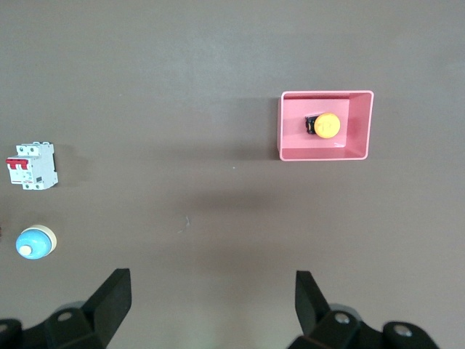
For alignment with the yellow button, would you move the gripper left or right?
right
L/R offset to the pink bin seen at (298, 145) from the tips?
5.2 inches right
you need to point at the pink bin - up or down in your camera picture?
up
Approach-axis distance from fingertips to the pink bin, please.
14.4 inches
If the gripper moves 4 inches in the direction it points, is it still short of the yellow button, or not?
yes
which way in the cam pic up or down so the jaws face the yellow button
up
